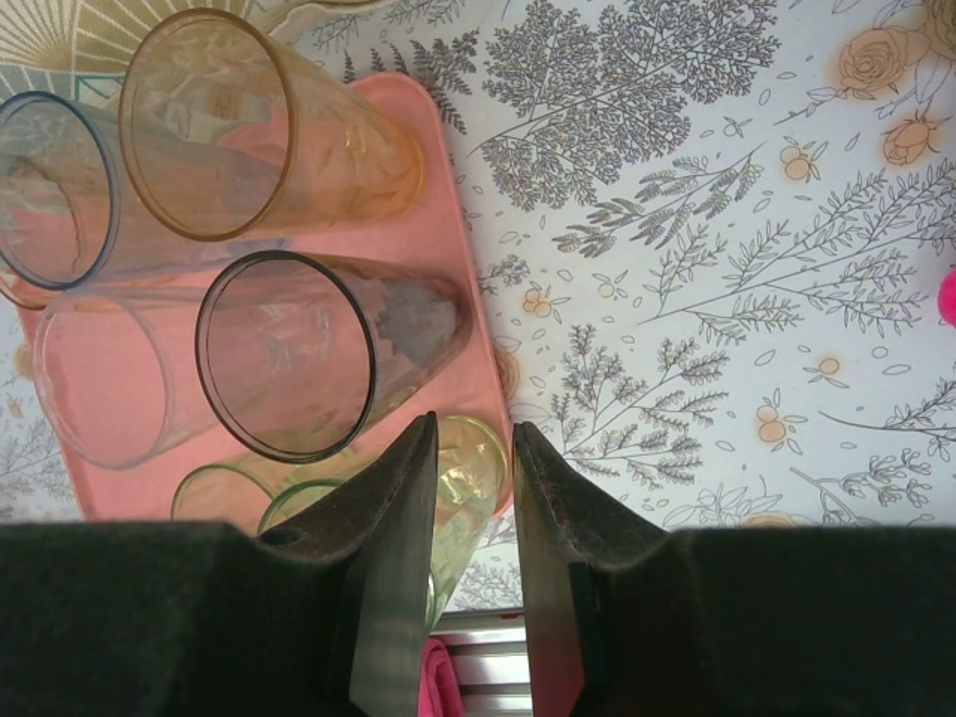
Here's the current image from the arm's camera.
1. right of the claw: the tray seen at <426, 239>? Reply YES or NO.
NO
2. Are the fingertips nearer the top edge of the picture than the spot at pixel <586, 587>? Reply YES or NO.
YES
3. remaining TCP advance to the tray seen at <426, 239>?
around 19.1 centimeters
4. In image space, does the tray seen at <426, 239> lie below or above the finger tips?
above
